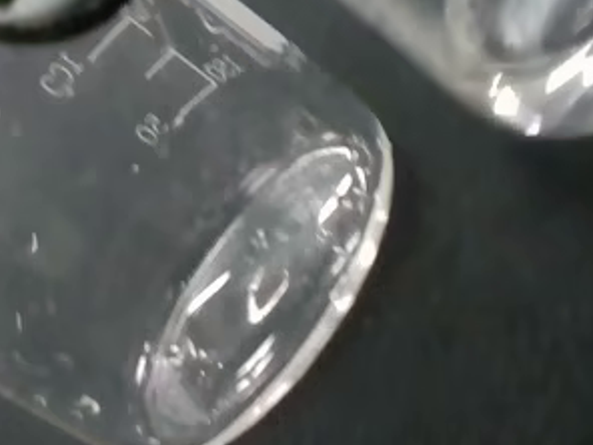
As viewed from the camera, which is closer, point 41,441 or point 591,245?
point 591,245

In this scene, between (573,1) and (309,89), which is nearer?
(573,1)

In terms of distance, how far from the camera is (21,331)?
0.484ft

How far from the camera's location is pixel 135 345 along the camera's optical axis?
5.88 inches

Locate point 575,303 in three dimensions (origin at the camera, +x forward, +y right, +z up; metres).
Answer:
(0.117, 0.026, -0.008)

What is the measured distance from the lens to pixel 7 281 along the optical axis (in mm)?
145

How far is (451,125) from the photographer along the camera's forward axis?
159 millimetres

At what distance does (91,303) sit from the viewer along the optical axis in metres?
0.148

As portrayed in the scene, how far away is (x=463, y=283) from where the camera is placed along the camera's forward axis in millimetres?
135

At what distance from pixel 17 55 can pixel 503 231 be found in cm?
5.8

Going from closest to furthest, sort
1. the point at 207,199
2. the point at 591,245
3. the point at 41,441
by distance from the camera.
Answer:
the point at 591,245
the point at 207,199
the point at 41,441

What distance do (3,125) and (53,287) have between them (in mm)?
21

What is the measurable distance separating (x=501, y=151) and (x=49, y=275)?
56 millimetres

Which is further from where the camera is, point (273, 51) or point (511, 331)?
point (273, 51)

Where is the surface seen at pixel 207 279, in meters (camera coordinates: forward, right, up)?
(0.149, -0.011, -0.007)

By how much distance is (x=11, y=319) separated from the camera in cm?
14.7

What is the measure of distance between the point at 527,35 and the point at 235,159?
0.037 m

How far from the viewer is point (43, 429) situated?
8.56 inches

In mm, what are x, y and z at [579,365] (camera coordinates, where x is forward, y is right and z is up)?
(112, 25, -13)

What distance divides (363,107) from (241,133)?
0.080ft

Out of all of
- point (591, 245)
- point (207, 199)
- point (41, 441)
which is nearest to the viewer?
point (591, 245)

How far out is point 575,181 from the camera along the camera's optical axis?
12.9 cm

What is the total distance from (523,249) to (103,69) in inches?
2.07
